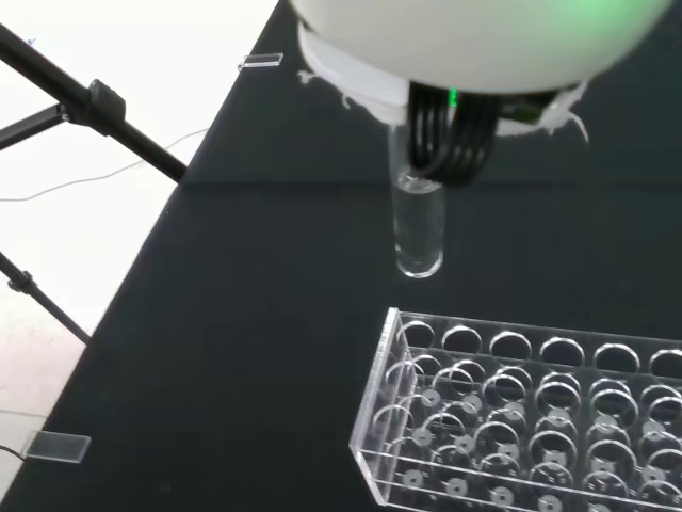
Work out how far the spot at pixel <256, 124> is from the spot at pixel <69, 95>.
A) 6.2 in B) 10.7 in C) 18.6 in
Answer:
A
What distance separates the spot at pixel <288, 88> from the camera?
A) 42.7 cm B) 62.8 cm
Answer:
B
